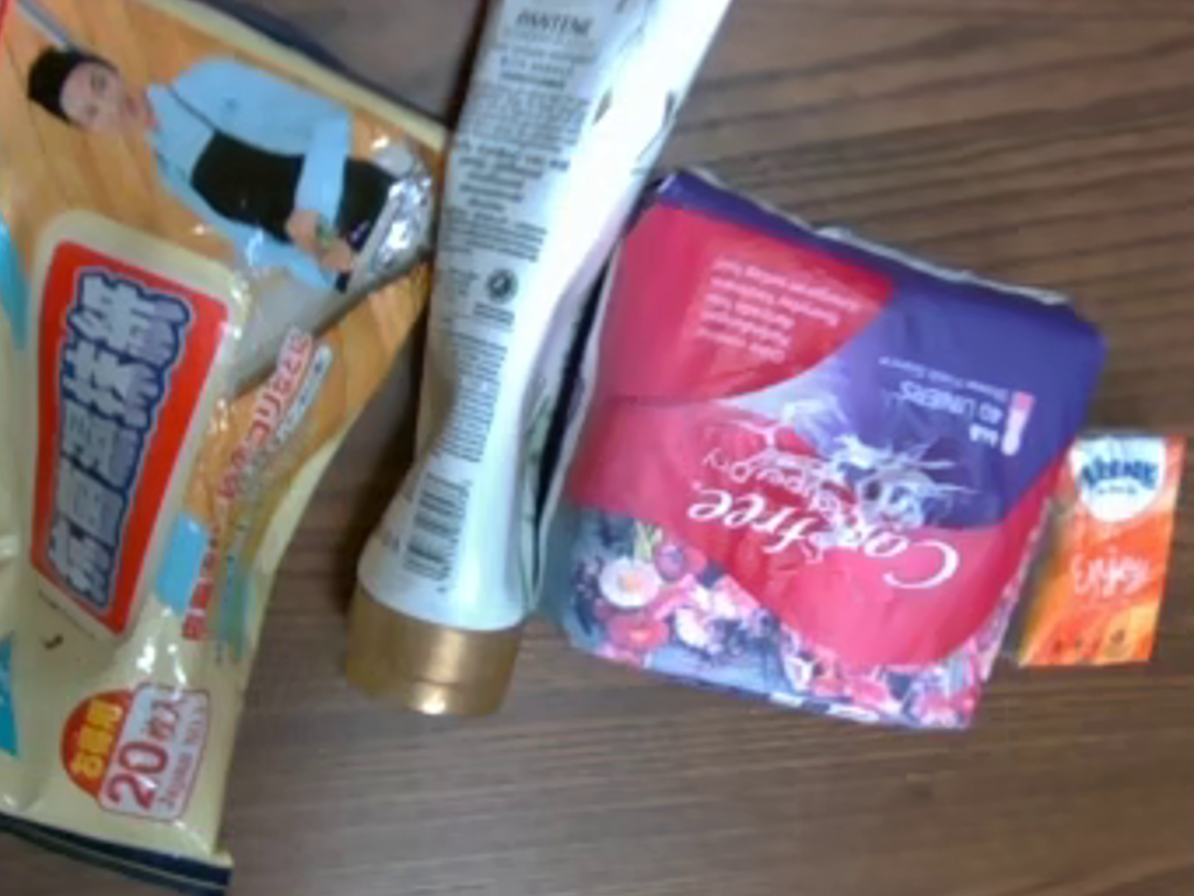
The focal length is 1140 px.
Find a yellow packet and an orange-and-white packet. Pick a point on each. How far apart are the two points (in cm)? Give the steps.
Yellow packet: at (148, 278), depth ≈ 25.6 cm
Orange-and-white packet: at (1097, 593), depth ≈ 35.0 cm
Difference in the image plane ≈ 26.2 cm
Depth difference = 35.0 - 25.6 = 9.4 cm
Straight-line distance = √(difference in the image plane² + depth difference²) = √(26.2² + 9.4²) = 27.8 cm
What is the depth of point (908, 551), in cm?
30.4
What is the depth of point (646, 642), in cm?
29.5
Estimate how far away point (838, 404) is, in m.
0.29
